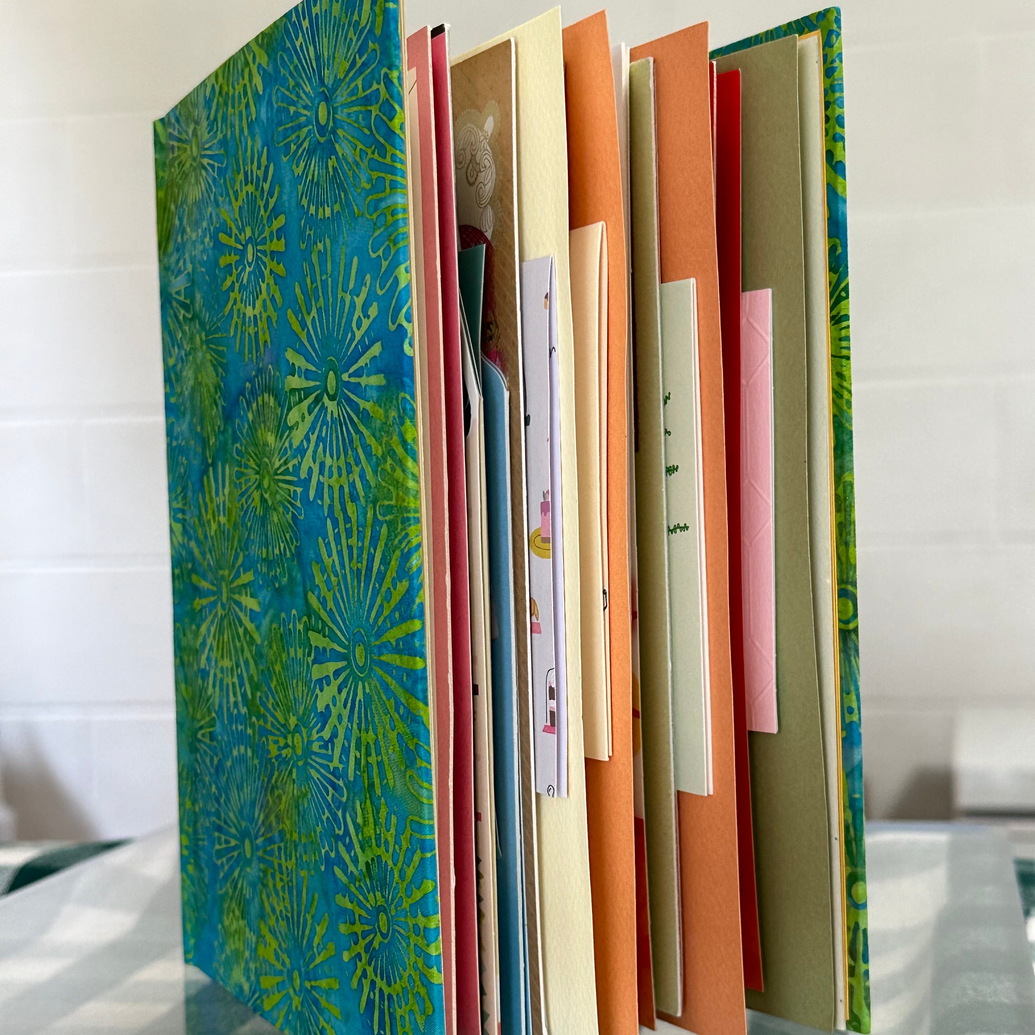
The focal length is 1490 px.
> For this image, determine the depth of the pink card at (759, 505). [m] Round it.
Roughly 0.39 m from the viewpoint.
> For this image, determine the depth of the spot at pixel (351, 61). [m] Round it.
Roughly 0.33 m from the viewpoint.
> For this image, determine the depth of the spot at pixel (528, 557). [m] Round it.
Roughly 0.36 m from the viewpoint.
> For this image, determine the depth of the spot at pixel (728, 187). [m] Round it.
Roughly 0.39 m from the viewpoint.
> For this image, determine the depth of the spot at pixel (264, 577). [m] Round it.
Roughly 0.39 m from the viewpoint.
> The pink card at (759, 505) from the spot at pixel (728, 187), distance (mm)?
I'd say 83 mm.
